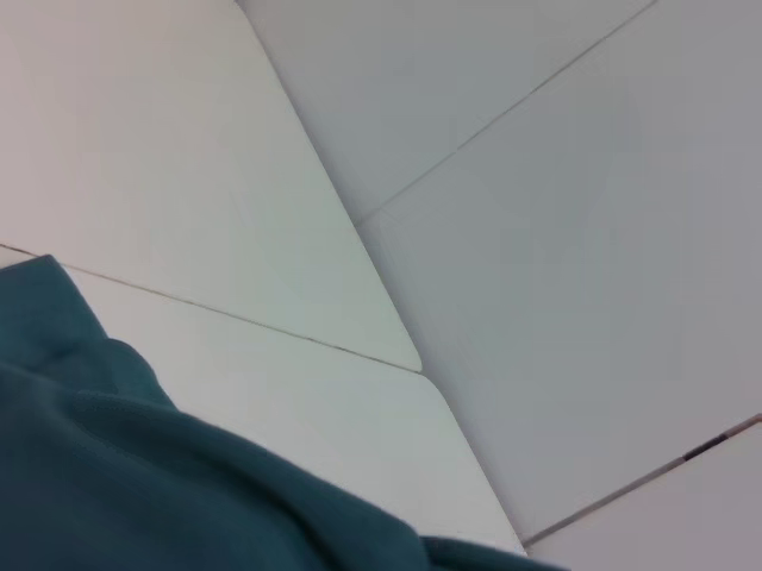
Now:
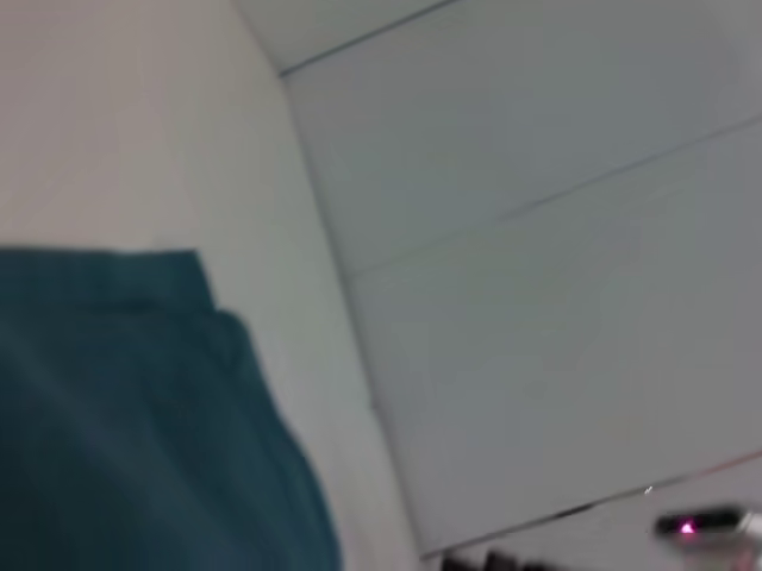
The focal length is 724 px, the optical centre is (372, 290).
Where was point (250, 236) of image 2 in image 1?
[187, 197]
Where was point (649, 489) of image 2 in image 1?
out of view
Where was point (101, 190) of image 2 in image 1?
out of view
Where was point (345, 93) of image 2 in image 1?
out of view
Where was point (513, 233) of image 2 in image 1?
[552, 99]
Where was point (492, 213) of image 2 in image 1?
[518, 81]
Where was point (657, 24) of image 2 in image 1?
out of view
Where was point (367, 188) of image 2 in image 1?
[359, 96]
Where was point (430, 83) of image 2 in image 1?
out of view
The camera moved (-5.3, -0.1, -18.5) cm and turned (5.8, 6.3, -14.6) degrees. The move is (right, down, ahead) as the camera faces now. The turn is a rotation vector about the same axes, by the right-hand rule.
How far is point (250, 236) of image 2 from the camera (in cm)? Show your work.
Match in image 1: (187, 197)
Lens distortion: small
With the camera's turn undone = (187, 197) rotated by (-5.8, -6.3, 14.6) degrees = (124, 214)
Shift in x = 124 - 250 = -126 px
Pixels from centre = 124 - 372 = -248 px
Depth = (focal length * move right - pixels from centre * move ahead) / shift = (724 * (-5.3) - (-248) * (-18.5)) / (-126) = (-3837.2 - 4588) / (-126) = -8425.2 / (-126) = 66.9 cm
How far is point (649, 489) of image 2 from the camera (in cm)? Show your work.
Match in image 1: out of view, so can't triangulate
Depth ~ 75.5 cm
